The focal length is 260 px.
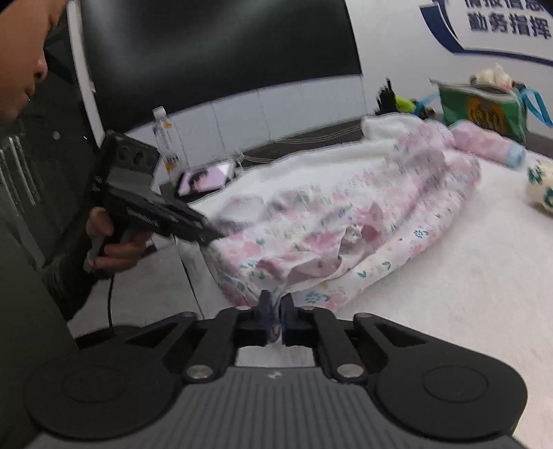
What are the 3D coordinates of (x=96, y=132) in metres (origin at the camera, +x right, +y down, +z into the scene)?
(-1.288, -0.740, 1.430)

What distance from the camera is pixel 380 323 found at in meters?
0.081

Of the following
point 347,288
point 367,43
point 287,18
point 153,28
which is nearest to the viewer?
point 347,288

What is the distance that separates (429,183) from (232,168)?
393mm

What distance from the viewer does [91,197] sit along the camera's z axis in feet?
0.777

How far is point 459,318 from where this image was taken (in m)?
0.152

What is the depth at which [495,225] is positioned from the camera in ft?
0.729

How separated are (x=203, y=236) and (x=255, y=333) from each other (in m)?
0.148

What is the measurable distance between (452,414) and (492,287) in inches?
7.74

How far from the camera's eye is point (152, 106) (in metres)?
1.556

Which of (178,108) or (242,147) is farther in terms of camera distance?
(242,147)

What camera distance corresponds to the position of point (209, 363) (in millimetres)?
60

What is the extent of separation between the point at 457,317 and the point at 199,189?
1.580ft

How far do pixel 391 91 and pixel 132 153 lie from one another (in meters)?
0.831

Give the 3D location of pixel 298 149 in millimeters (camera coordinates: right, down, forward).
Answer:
(61, -232, 670)

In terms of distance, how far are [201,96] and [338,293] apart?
1.961 meters

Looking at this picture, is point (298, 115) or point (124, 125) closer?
point (124, 125)

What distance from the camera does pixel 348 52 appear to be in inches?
80.60

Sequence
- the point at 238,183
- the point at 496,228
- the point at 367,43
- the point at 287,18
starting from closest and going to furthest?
the point at 496,228
the point at 238,183
the point at 287,18
the point at 367,43

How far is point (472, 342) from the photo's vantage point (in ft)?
0.432

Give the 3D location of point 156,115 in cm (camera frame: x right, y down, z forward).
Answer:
(-30.1, -30.1, 55.2)

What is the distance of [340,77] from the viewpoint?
6.990 ft
